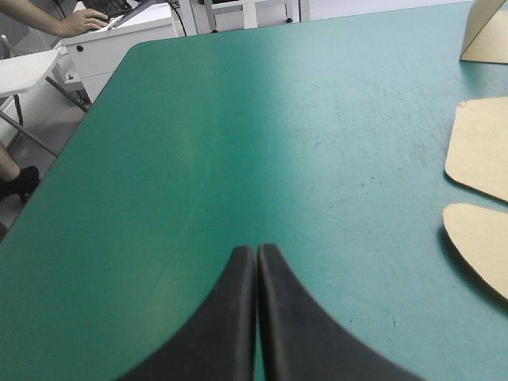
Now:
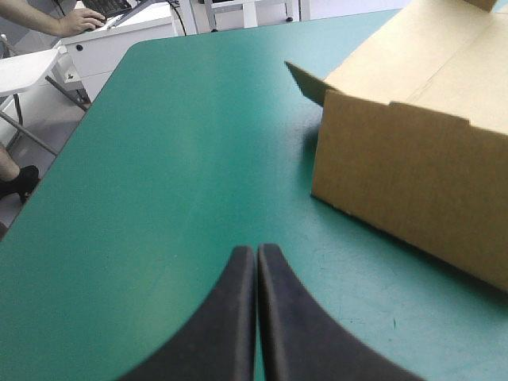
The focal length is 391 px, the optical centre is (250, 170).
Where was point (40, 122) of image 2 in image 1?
[41, 123]
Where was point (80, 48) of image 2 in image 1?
[81, 49]
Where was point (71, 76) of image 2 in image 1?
[71, 77]
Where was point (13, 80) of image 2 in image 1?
[13, 81]
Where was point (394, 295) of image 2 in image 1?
[393, 295]
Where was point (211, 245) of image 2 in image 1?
[211, 245]
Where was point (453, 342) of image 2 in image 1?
[453, 342]
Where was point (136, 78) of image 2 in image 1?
[136, 78]
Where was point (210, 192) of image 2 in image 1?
[211, 192]
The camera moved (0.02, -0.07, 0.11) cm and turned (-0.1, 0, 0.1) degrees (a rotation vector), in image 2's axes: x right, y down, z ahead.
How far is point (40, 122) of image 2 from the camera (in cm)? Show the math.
In image 1: (41, 123)
Lens distortion: small
Corrected for the turn = (41, 123) rotated by (0.1, 0, -0.1) degrees = (41, 123)
Disparity in x = 41 - 40 = 1 px, too small to triangulate
Depth by eye: about 220.2 cm
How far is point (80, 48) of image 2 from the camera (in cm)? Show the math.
In image 1: (81, 49)
Lens distortion: small
Corrected for the turn = (81, 49) rotated by (0.1, 0, -0.1) degrees = (81, 49)
Disparity in x = 81 - 80 = 1 px, too small to triangulate
Depth by eye: about 137.4 cm
